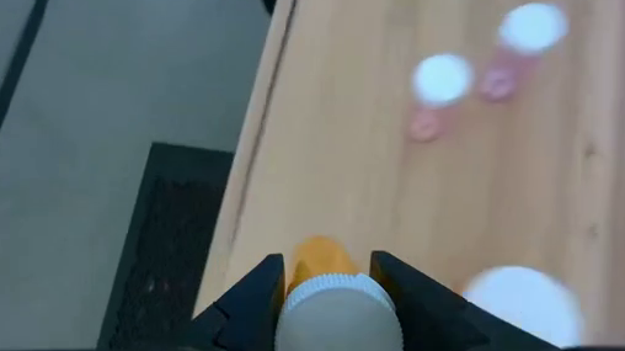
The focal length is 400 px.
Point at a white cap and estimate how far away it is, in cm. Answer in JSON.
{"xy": [338, 338], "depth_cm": 7.6}
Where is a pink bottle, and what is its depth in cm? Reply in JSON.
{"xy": [533, 30], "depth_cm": 20.1}
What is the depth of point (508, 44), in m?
0.204
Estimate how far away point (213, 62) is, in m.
1.490
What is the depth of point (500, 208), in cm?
24.0
